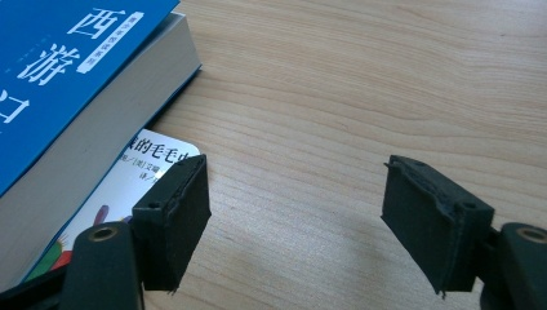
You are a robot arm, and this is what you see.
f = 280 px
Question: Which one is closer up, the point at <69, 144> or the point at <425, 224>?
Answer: the point at <425, 224>

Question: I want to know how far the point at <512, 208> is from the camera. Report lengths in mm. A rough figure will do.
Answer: 124 mm

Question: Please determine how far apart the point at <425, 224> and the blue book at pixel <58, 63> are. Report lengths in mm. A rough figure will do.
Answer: 169 mm

